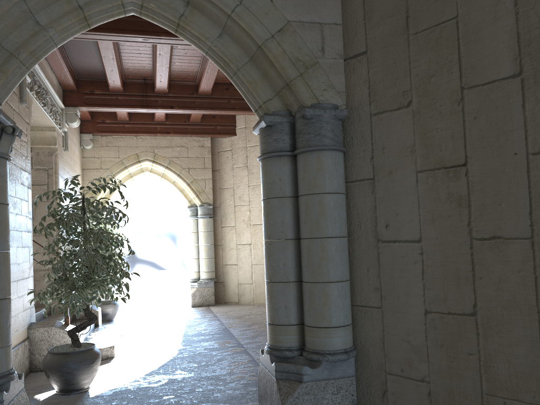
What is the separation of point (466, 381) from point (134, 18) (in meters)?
3.87

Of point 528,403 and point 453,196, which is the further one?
point 453,196

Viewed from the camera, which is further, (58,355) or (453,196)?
(58,355)

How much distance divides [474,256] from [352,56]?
1259 millimetres

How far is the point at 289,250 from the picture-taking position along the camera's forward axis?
2547 mm

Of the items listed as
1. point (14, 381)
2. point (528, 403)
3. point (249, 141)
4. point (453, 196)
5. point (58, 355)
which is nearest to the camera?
point (528, 403)

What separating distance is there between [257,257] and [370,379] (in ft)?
18.0

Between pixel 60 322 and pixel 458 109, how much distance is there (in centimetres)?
376

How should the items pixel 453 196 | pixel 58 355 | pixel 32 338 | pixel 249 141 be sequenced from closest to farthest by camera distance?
pixel 453 196
pixel 58 355
pixel 32 338
pixel 249 141

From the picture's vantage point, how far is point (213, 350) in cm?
461

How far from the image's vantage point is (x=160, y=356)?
4481 millimetres

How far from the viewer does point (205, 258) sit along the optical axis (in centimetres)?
804

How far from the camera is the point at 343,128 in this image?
2623 mm

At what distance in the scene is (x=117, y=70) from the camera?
553cm

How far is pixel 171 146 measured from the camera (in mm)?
8029

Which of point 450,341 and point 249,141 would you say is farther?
point 249,141

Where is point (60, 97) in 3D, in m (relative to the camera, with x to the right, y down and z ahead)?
(-2.67, -1.61, 5.96)

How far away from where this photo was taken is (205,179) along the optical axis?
8.14 meters

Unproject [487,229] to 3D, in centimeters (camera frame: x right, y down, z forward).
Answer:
(95, 2, 204)

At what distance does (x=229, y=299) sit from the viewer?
8.21 metres

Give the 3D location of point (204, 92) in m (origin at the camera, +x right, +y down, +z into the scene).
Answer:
(-0.91, -1.82, 6.45)

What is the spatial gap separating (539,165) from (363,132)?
90 cm

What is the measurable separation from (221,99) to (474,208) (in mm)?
5103
